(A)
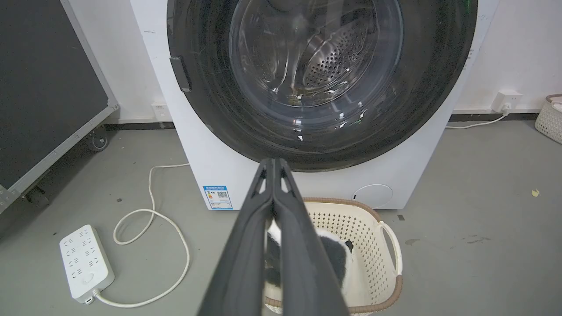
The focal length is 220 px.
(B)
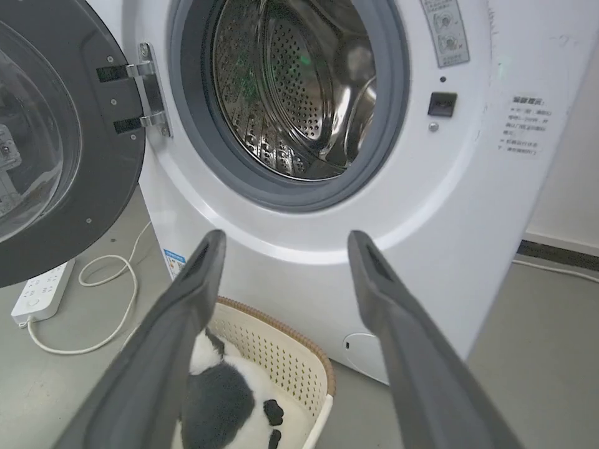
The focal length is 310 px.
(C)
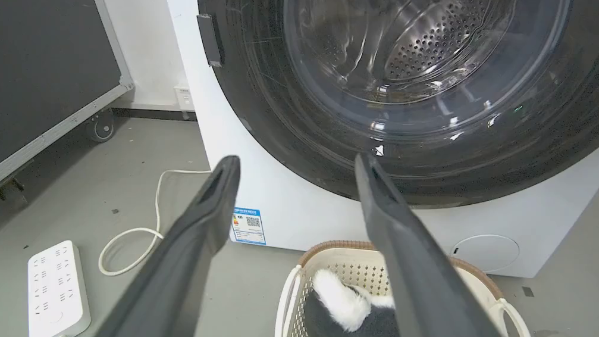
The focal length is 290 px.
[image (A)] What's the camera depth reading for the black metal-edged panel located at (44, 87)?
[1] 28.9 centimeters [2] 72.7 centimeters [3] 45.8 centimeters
[2]
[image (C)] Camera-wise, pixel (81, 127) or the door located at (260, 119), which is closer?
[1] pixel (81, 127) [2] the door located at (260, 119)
[2]
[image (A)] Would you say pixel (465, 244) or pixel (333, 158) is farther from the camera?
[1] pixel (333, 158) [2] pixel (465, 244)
[2]
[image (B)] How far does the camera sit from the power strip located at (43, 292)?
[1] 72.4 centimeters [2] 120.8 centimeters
[1]
